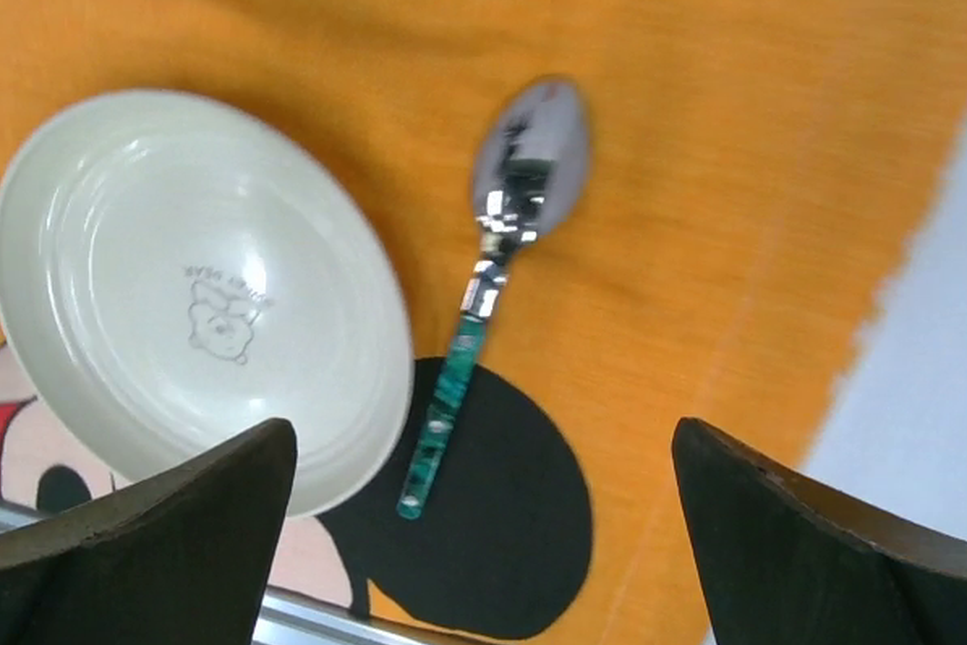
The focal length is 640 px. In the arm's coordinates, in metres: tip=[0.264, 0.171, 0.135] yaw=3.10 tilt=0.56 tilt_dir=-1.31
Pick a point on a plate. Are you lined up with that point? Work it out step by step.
Plate: at (193, 287)
Where the gripper would land: (541, 294)
Error right in the picture: about -0.160 m
Error up in the picture: about -0.006 m
Picture right, in the arm's axes = (cos(yaw), sin(yaw)) = (cos(3.10), sin(3.10)) = (-0.999, 0.042)
Picture up, in the arm's axes = (-sin(yaw), cos(yaw)) = (-0.042, -0.999)
Move = error right * picture right + error up * picture up = -0.160 * (-0.999, 0.042) + (-0.006) * (-0.042, -0.999) = (0.160, -0.001) m
New position = tip + move = (0.264, 0.171) + (0.160, -0.001) = (0.424, 0.170) m
Length of the move = sqrt(0.160^2 + (-0.001)^2) = 0.160 m
Lined up (within 0.02 m)? 0.160 >= 0.02, so no
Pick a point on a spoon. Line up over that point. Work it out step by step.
Spoon: at (483, 287)
Where the gripper would land: (541, 294)
Error right in the picture: about -0.024 m
Error up in the picture: about 0.002 m
Picture right, in the arm's axes = (cos(yaw), sin(yaw)) = (cos(3.10), sin(3.10)) = (-0.999, 0.042)
Picture up, in the arm's axes = (-sin(yaw), cos(yaw)) = (-0.042, -0.999)
Move = error right * picture right + error up * picture up = -0.024 * (-0.999, 0.042) + 0.002 * (-0.042, -0.999) = (0.024, -0.003) m
New position = tip + move = (0.264, 0.171) + (0.024, -0.003) = (0.288, 0.168) m
Length of the move = sqrt(0.024^2 + (-0.003)^2) = 0.024 m
Lined up before the move (within 0.02 m)? 0.024 >= 0.02, so no
